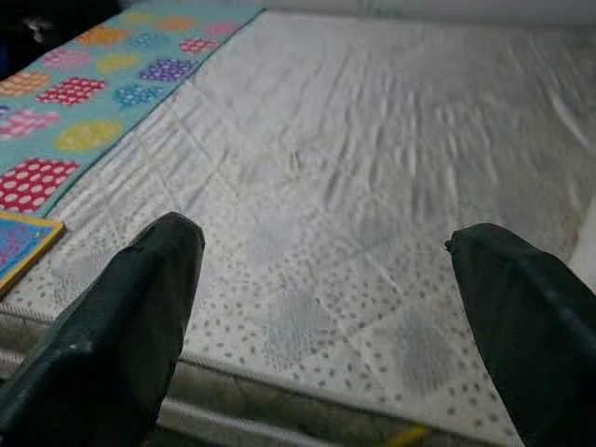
### Looking from the camera, how much further away is the spot at pixel [163, 131] than the spot at pixel [308, 306]?
1. 7.7 in
2. 12.5 in
3. 4.7 in
4. 2.9 in
2

### The spot at pixel [440, 402] from the spot at pixel [282, 101], distance?
1. 44.6 in
2. 27.9 in
3. 71.3 in
2

### Depth estimate for the spot at pixel [512, 47], please.
1. 44.5 in
2. 81.5 in
1

